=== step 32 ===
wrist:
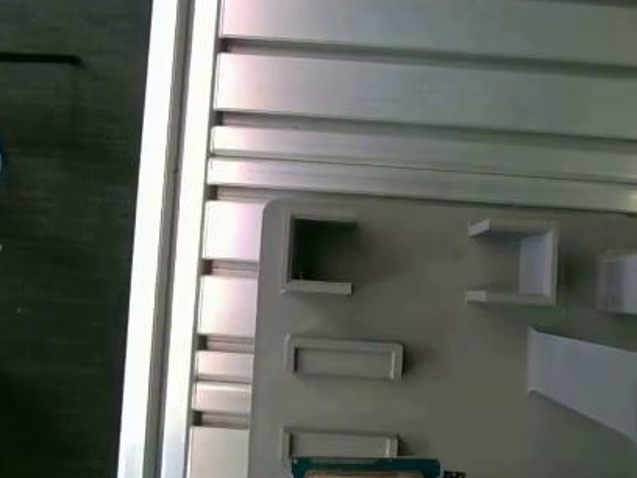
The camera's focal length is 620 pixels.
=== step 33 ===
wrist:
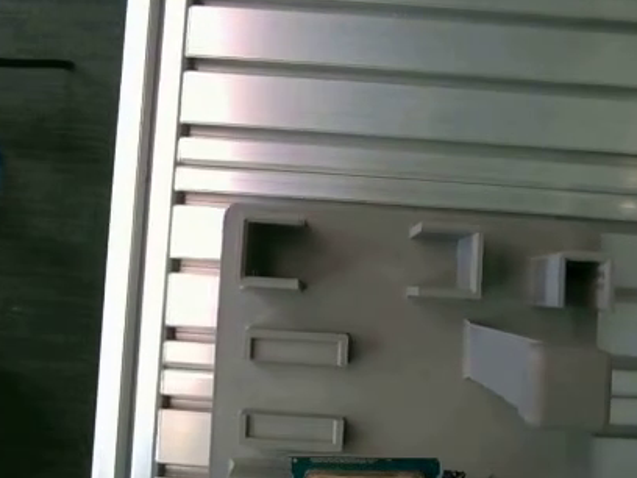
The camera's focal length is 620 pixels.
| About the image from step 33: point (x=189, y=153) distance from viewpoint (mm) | 368 |
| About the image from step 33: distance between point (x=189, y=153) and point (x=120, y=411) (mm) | 156 |
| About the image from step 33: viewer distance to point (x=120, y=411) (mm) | 357 |
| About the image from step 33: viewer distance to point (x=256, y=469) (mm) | 336 |
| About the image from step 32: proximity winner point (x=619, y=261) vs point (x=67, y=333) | point (x=619, y=261) |
